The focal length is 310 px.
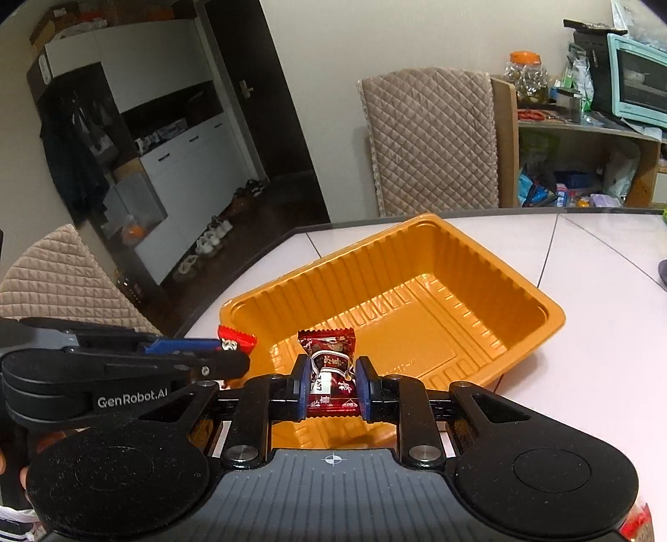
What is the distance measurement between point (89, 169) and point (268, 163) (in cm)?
183.7

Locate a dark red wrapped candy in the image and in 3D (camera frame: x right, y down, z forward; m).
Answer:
[331, 367], at (-0.001, 0.035, 0.134)

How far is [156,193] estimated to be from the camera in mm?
1871

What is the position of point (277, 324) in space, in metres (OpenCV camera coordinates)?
(-0.064, 0.041, 0.348)

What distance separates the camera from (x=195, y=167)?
2214 millimetres

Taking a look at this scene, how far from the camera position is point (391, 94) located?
84.5 cm

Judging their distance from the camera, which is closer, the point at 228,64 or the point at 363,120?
the point at 363,120

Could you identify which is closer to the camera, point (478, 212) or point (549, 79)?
point (478, 212)

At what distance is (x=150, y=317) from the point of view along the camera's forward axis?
1.841m

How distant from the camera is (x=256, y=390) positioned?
0.084 metres

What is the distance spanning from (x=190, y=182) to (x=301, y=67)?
1.548 m

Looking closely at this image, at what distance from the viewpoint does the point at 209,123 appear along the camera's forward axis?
2311 mm

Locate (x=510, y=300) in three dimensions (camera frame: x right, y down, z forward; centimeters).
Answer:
(16.5, 1.2, 25.9)

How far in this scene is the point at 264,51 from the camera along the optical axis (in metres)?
2.149

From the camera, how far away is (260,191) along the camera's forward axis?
9.416 feet

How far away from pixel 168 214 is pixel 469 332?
7.340 feet

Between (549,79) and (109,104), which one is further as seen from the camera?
(109,104)

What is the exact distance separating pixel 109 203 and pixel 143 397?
2331 millimetres
